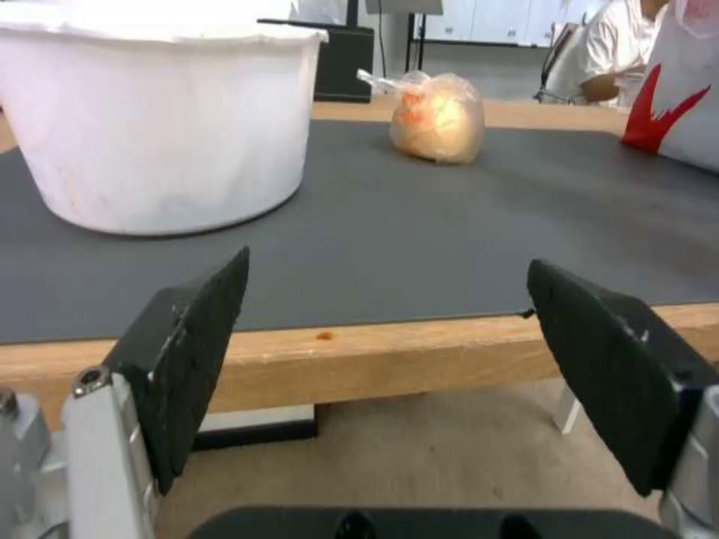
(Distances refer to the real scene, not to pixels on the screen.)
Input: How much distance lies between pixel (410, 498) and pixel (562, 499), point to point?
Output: Roughly 431 millimeters.
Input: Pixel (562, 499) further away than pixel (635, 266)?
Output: Yes.
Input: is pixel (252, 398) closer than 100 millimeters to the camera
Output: No.
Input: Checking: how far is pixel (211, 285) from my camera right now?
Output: Roughly 104 millimeters.
